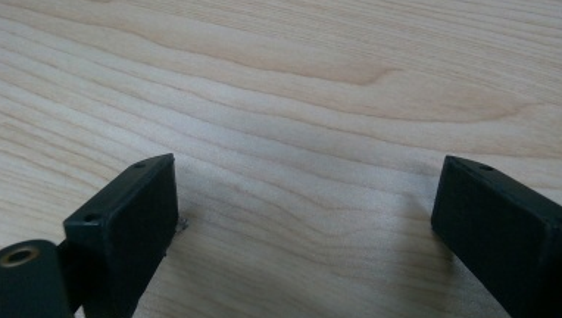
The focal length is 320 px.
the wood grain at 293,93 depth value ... 12.4 cm
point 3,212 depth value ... 10.0 cm
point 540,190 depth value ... 10.6 cm
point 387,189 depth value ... 10.6 cm
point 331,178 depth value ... 10.7 cm
